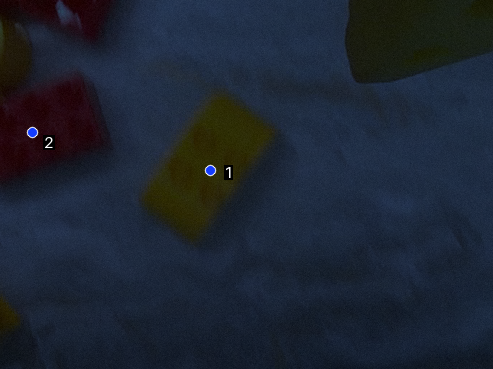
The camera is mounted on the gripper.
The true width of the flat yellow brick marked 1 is 3.2 cm.
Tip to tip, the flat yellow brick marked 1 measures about 5.9 cm.
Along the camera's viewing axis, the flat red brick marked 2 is 24.8 cm out.
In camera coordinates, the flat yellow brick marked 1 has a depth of 23.7 cm.
